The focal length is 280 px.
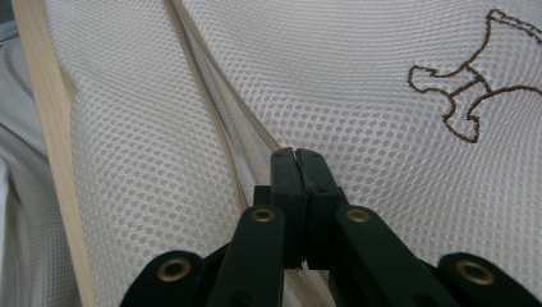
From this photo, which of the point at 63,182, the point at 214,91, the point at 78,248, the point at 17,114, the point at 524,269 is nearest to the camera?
the point at 524,269

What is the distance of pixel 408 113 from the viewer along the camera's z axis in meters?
0.136

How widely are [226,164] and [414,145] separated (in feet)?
0.289

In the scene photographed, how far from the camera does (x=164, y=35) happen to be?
17.7 centimetres

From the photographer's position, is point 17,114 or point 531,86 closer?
point 531,86

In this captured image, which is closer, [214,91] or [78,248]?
[78,248]

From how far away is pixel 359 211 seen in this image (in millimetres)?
74

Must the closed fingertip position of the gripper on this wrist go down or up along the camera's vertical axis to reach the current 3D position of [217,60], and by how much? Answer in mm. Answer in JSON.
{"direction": "up", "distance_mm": 61}

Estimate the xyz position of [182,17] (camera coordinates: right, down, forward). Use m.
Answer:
(-0.058, -0.089, 0.180)

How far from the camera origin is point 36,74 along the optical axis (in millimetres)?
174

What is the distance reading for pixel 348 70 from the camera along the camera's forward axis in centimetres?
15.7

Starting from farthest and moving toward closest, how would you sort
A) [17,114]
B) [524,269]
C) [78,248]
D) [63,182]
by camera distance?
[17,114], [63,182], [78,248], [524,269]

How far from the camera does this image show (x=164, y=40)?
17.5 centimetres

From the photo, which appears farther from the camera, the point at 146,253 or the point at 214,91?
the point at 214,91

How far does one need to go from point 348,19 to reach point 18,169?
261 mm

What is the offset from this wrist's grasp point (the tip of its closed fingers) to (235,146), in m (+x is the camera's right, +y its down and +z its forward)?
(-0.026, -0.010, 0.025)

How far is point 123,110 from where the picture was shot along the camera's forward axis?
0.480 ft

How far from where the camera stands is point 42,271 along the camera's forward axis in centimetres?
18.6

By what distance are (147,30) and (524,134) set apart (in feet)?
0.715

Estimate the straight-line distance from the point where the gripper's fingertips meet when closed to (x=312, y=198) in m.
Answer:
0.034

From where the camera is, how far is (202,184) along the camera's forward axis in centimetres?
11.9

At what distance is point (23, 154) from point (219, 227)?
22.0 cm

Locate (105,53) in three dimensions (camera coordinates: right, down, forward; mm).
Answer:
(-104, -63, 174)

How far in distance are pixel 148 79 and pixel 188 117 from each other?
0.138 ft

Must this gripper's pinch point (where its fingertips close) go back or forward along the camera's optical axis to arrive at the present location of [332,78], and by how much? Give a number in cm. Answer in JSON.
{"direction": "forward", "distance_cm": 4.1}

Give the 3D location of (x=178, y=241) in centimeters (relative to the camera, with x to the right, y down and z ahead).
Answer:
(-3.4, 3.3, 10.3)

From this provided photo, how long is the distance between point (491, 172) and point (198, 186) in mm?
133
